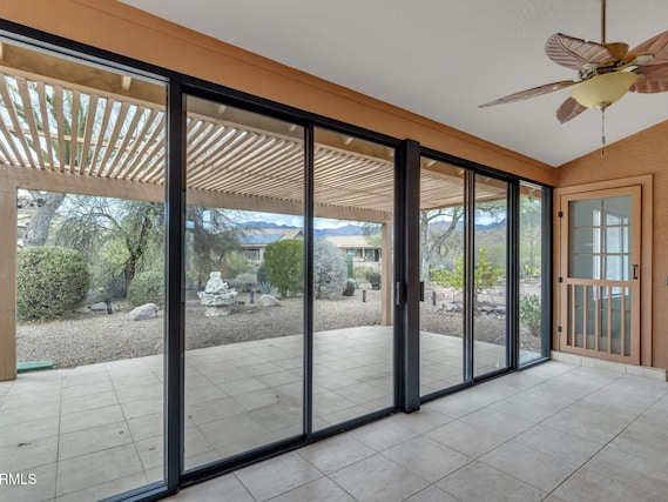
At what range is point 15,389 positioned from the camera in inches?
94.1

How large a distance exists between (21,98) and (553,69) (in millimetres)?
3744

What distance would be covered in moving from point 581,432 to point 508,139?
2965mm

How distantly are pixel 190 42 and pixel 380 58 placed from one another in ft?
4.19

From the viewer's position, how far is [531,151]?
4.52 m

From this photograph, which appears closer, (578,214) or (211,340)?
(211,340)

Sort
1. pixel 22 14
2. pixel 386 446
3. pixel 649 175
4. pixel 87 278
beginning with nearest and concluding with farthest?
pixel 22 14
pixel 87 278
pixel 386 446
pixel 649 175

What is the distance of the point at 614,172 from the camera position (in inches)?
183

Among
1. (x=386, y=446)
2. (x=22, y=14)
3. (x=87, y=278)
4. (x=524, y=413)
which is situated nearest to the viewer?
(x=22, y=14)

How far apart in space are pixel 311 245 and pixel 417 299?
4.09 feet

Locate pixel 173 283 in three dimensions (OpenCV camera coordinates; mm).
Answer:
(-984, 200, 2181)

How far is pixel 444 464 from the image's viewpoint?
2.45m

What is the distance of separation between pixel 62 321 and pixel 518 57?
366 centimetres

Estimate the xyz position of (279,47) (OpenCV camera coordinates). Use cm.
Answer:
(-36, -134, 236)

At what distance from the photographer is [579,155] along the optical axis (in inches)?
192

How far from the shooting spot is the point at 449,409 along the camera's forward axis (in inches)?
133

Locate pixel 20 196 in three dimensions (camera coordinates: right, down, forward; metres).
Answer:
(-1.90, -0.33, 2.14)

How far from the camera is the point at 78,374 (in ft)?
8.66

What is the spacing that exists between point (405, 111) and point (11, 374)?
359 centimetres

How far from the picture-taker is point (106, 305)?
2324 mm

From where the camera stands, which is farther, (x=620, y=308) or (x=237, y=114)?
(x=620, y=308)

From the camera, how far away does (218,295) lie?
2491mm
